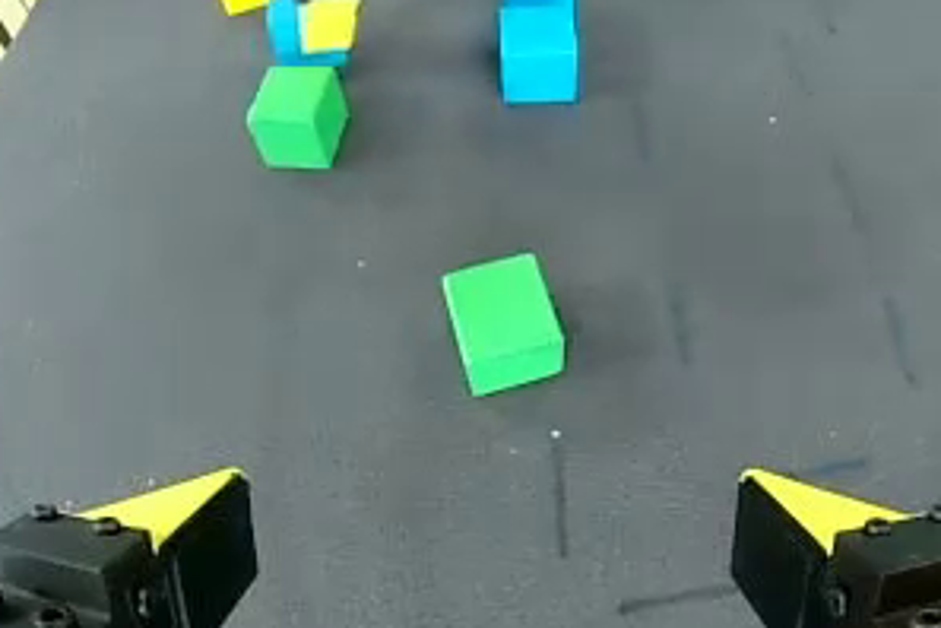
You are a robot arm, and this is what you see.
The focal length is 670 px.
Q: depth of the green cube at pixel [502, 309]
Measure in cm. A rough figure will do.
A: 20 centimetres
